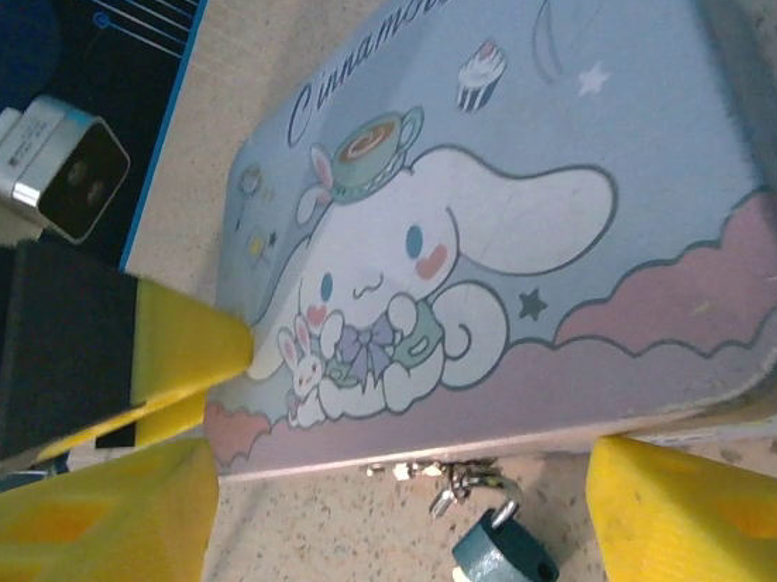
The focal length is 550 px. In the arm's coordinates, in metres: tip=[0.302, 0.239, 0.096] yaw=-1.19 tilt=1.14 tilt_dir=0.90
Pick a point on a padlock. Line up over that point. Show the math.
Padlock: at (504, 558)
Going straight down, the gripper lands at: (452, 469)
Error right in the image ≈ -0.035 m (measured parallel to the ground, though from here the point appears right of the landing spot)
Error up in the image ≈ -0.017 m
Image right, in the arm's axes = (cos(yaw), sin(yaw)) = (cos(-1.19), sin(-1.19)) = (0.372, -0.928)
Image up, in the arm's axes = (-sin(yaw), cos(yaw)) = (0.928, 0.372)
Move = error right × image right + error up × image up = -0.035 × (0.372, -0.928) + (-0.017) × (0.928, 0.372) = (-0.029, 0.026) m
Goal = tip + move = (0.302, 0.239) + (-0.029, 0.026) = (0.273, 0.265) m
Length of the move = √((-0.029)² + 0.026²) = 0.039 m
Lined up before the move (within 0.02 m)? 0.039 ≥ 0.02, so no
